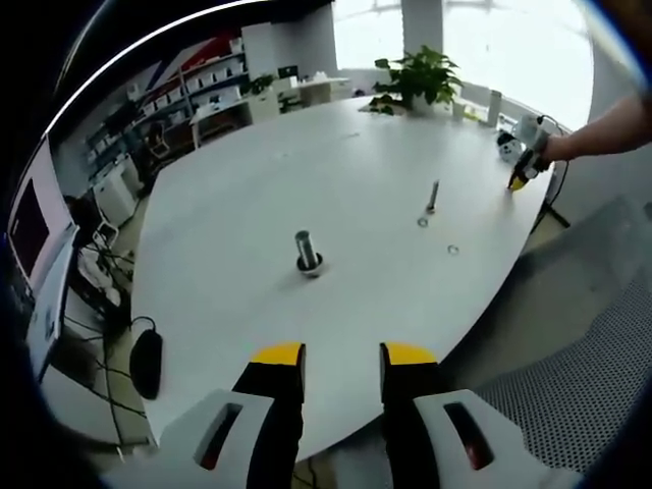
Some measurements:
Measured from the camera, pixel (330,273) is 29.5 cm away.
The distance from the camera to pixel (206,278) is 30.5 cm.
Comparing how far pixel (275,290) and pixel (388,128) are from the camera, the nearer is pixel (275,290).
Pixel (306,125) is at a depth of 75.4 cm.
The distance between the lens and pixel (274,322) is 25.2 cm.
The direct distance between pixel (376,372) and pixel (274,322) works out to 13.7 cm.
